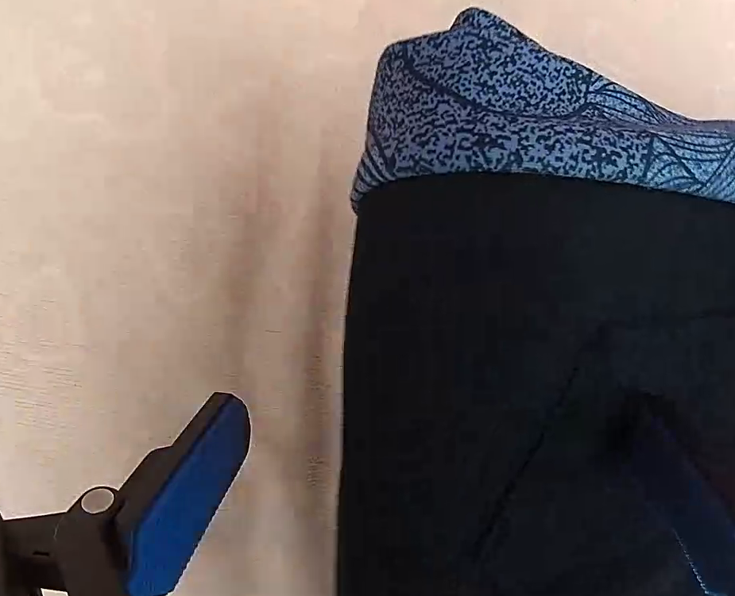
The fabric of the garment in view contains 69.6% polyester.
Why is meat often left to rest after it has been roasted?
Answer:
Resting helps the meat retain its juices when it is carved.
Tell me how far into the scene the point at (78, 116) sits, measured from the camera. (in cm) No need to be exact.
Answer:
15 centimetres.
i need the depth for point (501, 150)
(in cm) No need to be exact.
Answer:
9 centimetres.
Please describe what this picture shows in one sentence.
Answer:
A black garment with a blue-grey patterned band lies on a pale, peach-toned surface, with the blue-padded jaws of a gripper visible at the bottom of the view.
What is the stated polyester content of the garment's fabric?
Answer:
69.6%
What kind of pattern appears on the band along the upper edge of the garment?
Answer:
Dark mottled speckles and curved lines
What's the distance from my viewpoint to point (331, 378)? (in cm) No need to be exact.
Answer:
17 centimetres.
How far off is the folded pants at (594, 354) from whoever took this picture? (in cm) No need to be exact.
Answer:
10 centimetres.
